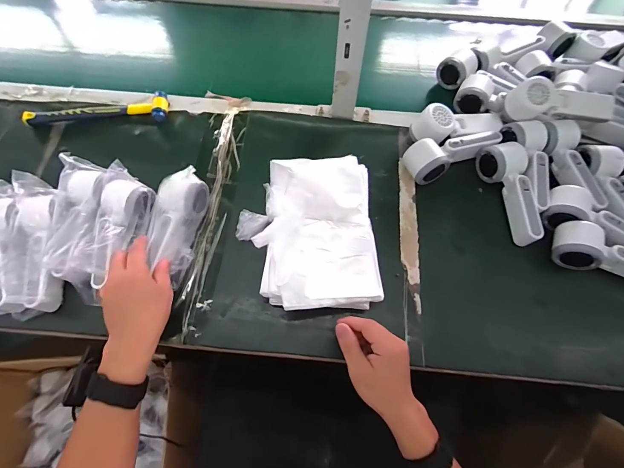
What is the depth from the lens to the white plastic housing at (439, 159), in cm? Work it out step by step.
Edge pixels: (414, 180), (498, 132)
Actual size across the view ~ 15.9 cm
Apparent size = sqrt((498 - 414)**2 + (180 - 132)**2) = 97 px
Focal length ~ 330 px
Depth = focal length * actual size / apparent size = 330 * 15.9 / 97 = 54.1 cm
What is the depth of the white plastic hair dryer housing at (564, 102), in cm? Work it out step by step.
Edge pixels: (504, 98), (614, 100)
Actual size across the view ~ 17.6 cm
Apparent size = sqrt((614 - 504)**2 + (100 - 98)**2) = 110 px
Depth = focal length * actual size / apparent size = 330 * 17.6 / 110 = 52.8 cm
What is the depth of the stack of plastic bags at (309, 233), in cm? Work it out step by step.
Edge pixels: (309, 158), (309, 309)
Actual size across the view ~ 21.3 cm
Apparent size = 309 - 158 = 151 px
Depth = focal length * actual size / apparent size = 330 * 21.3 / 151 = 46.5 cm
